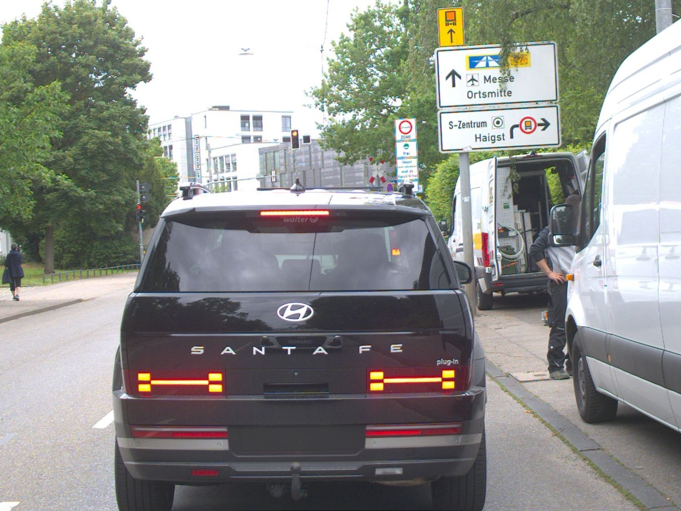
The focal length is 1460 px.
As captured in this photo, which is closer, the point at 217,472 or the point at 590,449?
the point at 217,472

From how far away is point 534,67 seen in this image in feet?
78.2

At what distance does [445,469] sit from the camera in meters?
6.69

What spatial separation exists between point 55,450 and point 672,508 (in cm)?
450

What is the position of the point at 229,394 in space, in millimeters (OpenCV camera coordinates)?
(-508, 630, 6676)

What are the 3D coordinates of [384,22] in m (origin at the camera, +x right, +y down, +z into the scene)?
(1.91, -10.09, 63.52)

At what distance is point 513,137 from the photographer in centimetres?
2397

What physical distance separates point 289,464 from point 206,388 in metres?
0.52

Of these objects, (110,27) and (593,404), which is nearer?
(593,404)

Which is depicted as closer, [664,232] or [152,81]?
[664,232]

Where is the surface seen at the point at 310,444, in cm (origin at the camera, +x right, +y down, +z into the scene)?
(-14, 86, 669)

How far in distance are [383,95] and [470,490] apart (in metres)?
57.3

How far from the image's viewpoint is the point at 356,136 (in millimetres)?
65418

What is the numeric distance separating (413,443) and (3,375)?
35.7ft

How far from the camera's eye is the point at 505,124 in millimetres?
23954

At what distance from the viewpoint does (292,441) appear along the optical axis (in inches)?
263

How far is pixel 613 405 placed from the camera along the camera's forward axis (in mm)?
10487

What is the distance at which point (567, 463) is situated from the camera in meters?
9.52

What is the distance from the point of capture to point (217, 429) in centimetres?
665

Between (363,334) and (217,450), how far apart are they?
85cm

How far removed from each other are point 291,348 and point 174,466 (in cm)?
76

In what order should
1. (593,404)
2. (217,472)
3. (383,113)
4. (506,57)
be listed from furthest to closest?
(383,113) → (506,57) → (593,404) → (217,472)

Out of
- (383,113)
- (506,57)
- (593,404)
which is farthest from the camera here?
(383,113)
